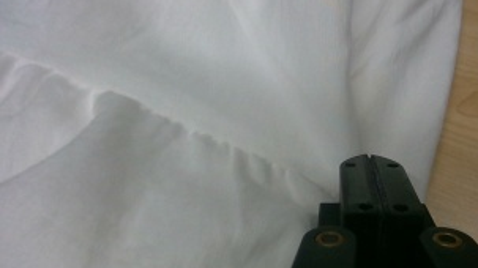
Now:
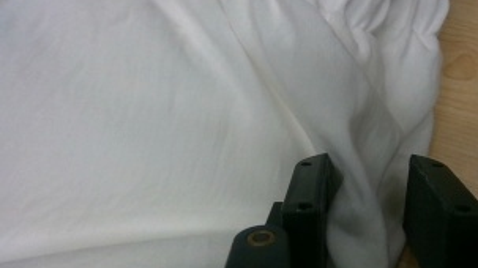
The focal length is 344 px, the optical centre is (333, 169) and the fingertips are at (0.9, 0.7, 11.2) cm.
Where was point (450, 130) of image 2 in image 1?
[463, 168]
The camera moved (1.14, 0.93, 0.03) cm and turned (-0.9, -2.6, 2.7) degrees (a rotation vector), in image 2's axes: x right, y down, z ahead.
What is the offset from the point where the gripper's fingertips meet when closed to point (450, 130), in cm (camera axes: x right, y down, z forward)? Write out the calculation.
Match in image 1: (463, 168)
Lens distortion: small
Without the rotation = (463, 168) rotated by (0.9, 2.6, -2.7) degrees = (481, 156)
Disparity in x = 481 − 450 = 31 px
Pixels from centre = 481 − 333 = 148 px
Depth = (focal length × move right − pixels from centre × move ahead) / disparity = (344 × 1.14 − 148 × 0.03) / 31 = (392.16 − 4.44) / 31 = 387.72 / 31 = 12.5 cm
Right of the camera = (x − centre x) × depth / focal length = (450 − 333) × 12.5 / 344 = 4.3 cm
Down from the camera = (y − centre y) × depth / focal length = (130 − 169) × 12.5 / 344 = -1.4 cm
Offset = (right, down, depth) − fingertips = (4.3, -1.4, 12.5) − (0.9, 0.7, 11.2) = (3.4, -2.1, 1.3) cm
Between the fingers? no
